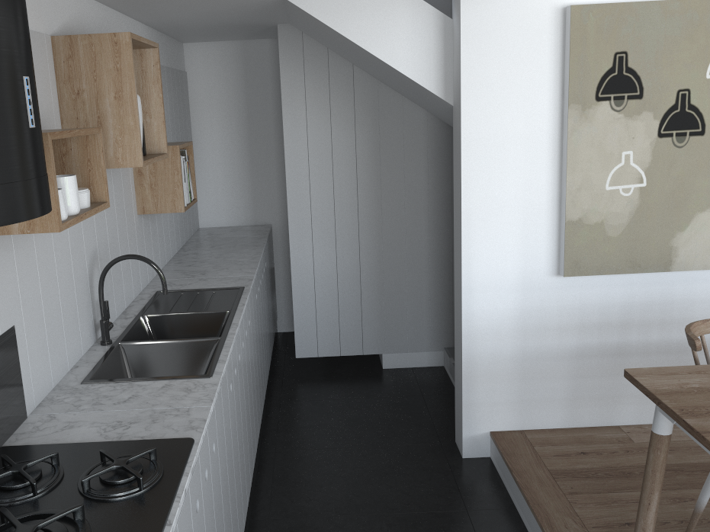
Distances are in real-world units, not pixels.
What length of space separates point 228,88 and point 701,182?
3.25m

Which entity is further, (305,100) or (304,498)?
(305,100)

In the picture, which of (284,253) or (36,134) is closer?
(36,134)

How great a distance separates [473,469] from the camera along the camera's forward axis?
3.39 m

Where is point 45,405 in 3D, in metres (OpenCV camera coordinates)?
(-0.99, 0.45, 2.11)

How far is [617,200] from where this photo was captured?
317cm

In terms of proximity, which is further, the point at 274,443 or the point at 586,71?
the point at 274,443

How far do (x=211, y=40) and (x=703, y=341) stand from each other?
3.73 m

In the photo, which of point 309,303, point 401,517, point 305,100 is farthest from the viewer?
point 309,303

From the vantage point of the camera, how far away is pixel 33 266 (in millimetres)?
2114

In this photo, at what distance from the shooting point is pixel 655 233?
3.22 m

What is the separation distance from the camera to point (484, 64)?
304 centimetres

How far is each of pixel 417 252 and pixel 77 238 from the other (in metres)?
2.45

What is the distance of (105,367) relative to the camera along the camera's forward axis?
2.46 metres

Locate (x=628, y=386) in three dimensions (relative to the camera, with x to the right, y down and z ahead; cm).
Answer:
(134, 59, 346)

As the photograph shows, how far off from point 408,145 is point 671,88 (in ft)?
5.36

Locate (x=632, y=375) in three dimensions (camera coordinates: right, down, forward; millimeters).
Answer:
(884, 347, 2234)

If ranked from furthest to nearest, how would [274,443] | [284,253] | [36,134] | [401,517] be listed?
[284,253] > [274,443] > [401,517] > [36,134]

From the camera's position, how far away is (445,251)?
448 centimetres

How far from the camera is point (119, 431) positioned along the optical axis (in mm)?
1935

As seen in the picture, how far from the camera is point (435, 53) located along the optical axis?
318 centimetres

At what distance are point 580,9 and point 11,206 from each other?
2621 mm

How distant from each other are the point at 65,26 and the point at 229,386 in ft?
4.96
